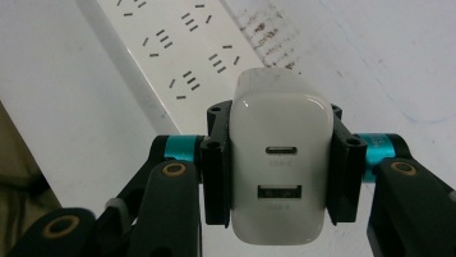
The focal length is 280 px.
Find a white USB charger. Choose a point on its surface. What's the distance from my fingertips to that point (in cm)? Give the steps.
Where the fingertips would meet: pixel (264, 123), depth: about 11.2 cm
White USB charger: pixel (281, 165), depth: about 8.3 cm
Ahead = object depth - fingertip depth = 8.3 - 11.2 = -2.9 cm
Right of the fingertips: about 0.3 cm
Down from the fingertips: about 1.1 cm
Total distance = sqrt(ahead^2 + right^2 + down^2) = sqrt((-2.9)^2 + 0.3^2 + 1.1^2) = 3.1 cm
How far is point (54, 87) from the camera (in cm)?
25.7
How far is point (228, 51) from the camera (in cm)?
22.5
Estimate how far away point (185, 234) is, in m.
0.050
